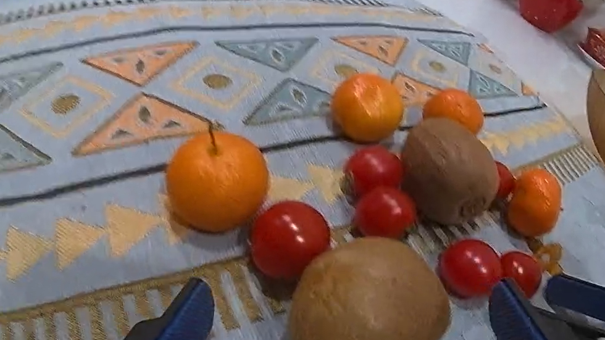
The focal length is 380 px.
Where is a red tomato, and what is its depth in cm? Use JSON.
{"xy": [288, 234], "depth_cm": 14.4}
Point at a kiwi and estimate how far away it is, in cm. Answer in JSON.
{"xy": [371, 311], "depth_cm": 10.8}
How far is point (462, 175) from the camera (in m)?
0.182
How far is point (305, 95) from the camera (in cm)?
25.1
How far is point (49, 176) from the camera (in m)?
0.147
